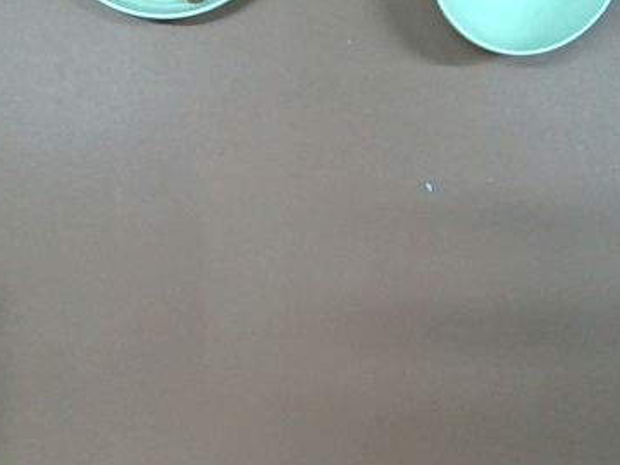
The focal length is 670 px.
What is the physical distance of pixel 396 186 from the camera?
55.7cm

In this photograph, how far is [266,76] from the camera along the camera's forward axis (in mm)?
540

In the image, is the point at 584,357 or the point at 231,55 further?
the point at 584,357

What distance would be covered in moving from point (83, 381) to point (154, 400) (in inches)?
2.55

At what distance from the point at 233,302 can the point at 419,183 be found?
7.23 inches

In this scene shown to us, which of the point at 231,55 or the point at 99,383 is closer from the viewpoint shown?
the point at 231,55

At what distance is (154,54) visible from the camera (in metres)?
0.53

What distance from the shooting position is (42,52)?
530 millimetres

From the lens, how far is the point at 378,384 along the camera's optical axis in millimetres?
581

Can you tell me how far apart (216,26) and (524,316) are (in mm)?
349

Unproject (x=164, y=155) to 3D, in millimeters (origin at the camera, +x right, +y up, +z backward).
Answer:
(-120, 63, -546)

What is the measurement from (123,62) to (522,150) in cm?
33.0

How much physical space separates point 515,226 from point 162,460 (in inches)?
14.50

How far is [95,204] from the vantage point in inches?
21.61

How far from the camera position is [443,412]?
58.7cm

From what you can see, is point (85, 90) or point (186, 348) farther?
point (186, 348)

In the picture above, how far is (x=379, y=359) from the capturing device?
1.895 feet

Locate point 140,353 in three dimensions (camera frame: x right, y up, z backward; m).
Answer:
(-0.148, -0.106, -0.569)

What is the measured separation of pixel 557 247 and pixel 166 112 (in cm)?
34.0

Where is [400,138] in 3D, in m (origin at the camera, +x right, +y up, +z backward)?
(0.072, 0.075, -0.551)

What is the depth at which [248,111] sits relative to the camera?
0.54 metres
